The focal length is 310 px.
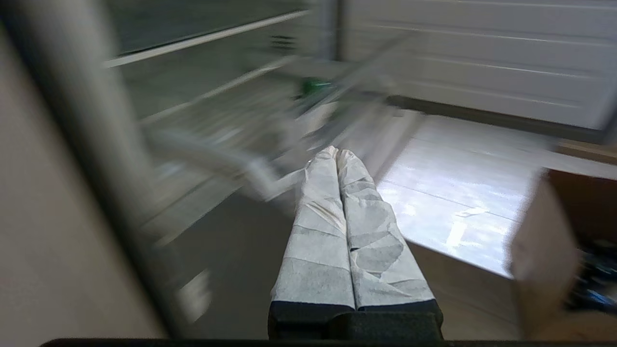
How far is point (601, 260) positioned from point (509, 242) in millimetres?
314

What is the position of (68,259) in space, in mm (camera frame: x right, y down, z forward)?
(-324, 105, 428)

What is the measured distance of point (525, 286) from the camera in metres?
1.154

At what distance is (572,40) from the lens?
513mm

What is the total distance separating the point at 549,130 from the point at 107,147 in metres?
0.764

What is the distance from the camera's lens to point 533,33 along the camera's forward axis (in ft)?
1.739

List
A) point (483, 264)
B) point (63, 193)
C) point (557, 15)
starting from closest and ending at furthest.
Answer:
point (63, 193)
point (557, 15)
point (483, 264)

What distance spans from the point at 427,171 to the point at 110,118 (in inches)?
68.16

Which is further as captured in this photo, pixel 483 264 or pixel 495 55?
pixel 483 264

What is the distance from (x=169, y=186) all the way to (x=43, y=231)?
0.532 feet

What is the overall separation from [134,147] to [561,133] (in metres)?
0.748

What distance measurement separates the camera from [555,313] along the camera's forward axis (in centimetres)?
92.5

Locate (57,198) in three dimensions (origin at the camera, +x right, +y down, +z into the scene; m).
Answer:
(-0.308, 0.020, 0.389)

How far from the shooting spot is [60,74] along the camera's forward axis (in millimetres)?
343

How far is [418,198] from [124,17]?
1.570m

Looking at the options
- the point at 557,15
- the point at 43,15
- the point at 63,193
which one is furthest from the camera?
the point at 557,15

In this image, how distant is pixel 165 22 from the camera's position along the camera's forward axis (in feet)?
1.352

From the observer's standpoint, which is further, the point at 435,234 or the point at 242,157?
the point at 435,234

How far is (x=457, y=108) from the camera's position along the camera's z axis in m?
0.665

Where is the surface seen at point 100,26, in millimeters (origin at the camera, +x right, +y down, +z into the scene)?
(-224, -170, 340)

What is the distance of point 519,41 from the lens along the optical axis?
546mm

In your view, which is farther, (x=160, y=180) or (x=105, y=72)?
(x=160, y=180)

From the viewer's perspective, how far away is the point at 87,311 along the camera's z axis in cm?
48.2
